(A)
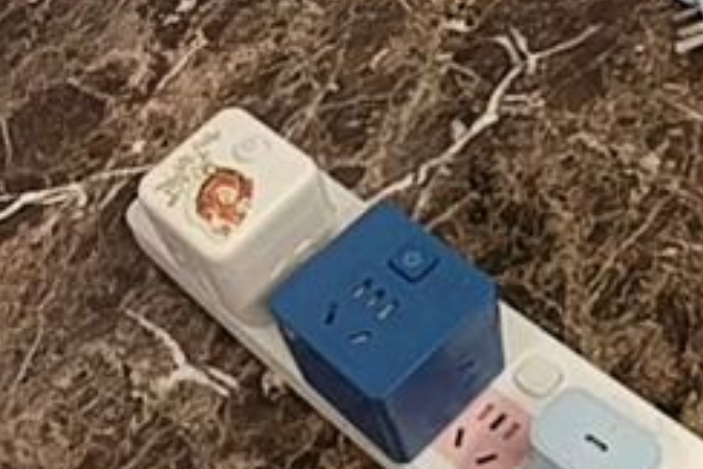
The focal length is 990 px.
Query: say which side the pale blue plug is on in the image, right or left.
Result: right
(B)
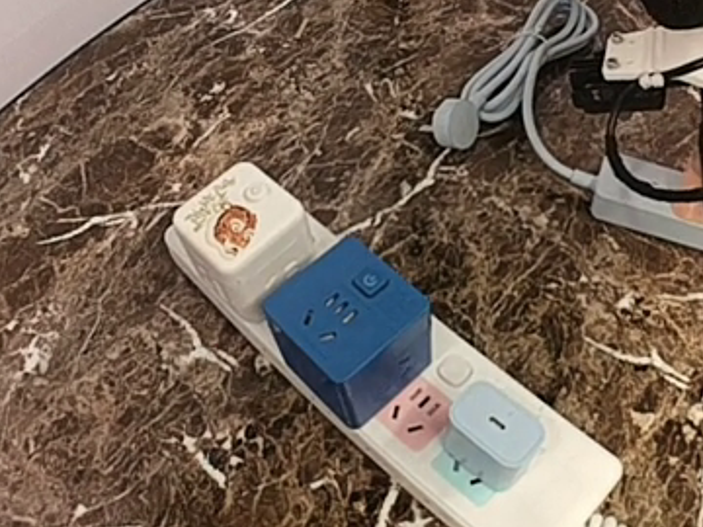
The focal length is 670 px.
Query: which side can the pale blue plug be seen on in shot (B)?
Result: right
